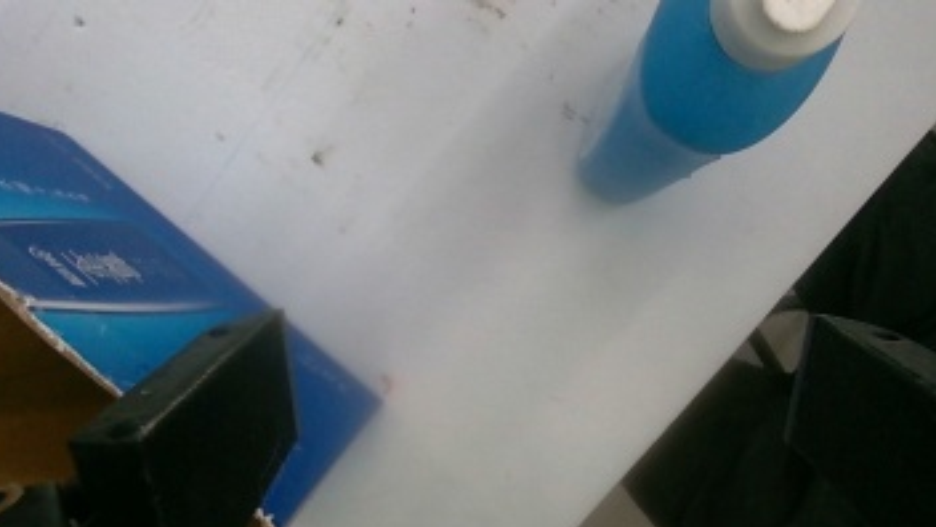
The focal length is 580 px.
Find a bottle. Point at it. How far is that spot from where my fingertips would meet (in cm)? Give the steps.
Where the fingertips would meet: at (533, 358), depth ≈ 11.4 cm
Bottle: at (732, 59), depth ≈ 15.0 cm
Forward = object depth - fingertip depth = 15.0 - 11.4 = 3.6 cm
Right of the fingertips ≈ 5.5 cm
Down from the fingertips ≈ -7.6 cm
Straight-line distance = √(forward² + right² + down²) = √(3.6² + 5.5² + (-7.6)²) = 10.0 cm
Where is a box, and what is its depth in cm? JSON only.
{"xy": [70, 288], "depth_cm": 20.8}
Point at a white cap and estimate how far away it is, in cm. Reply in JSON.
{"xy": [772, 33], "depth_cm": 13.5}
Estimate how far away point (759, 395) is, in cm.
48.1
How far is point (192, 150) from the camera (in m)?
0.332
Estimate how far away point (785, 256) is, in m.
0.329
